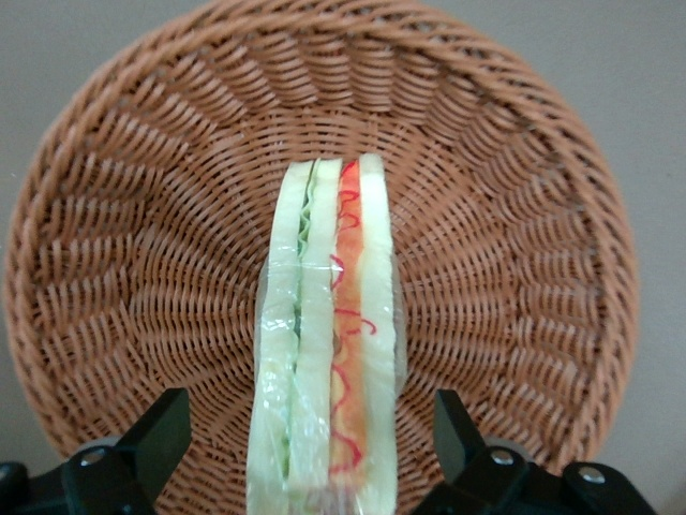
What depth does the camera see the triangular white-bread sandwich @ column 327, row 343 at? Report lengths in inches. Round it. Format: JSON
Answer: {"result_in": 5}
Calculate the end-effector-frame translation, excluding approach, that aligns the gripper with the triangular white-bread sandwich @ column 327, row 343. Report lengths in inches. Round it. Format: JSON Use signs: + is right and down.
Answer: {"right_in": 0, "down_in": -1}
